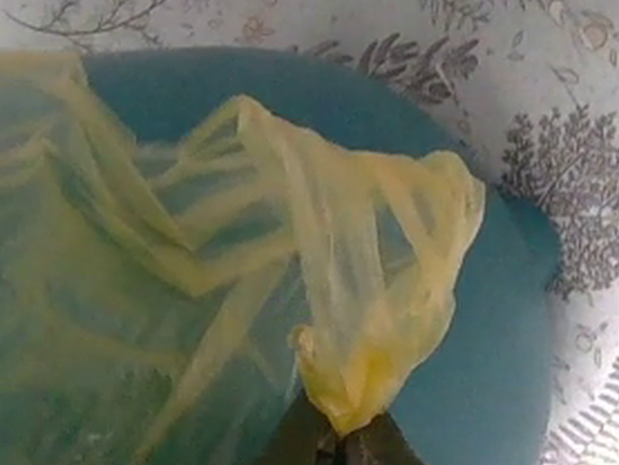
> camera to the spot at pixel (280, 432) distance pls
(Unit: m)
0.114
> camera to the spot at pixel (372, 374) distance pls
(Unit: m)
0.126
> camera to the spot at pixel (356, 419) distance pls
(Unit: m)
0.120
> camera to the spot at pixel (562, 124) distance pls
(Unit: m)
0.275
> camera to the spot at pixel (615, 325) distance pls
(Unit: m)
0.280
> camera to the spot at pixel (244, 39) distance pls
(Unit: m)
0.342
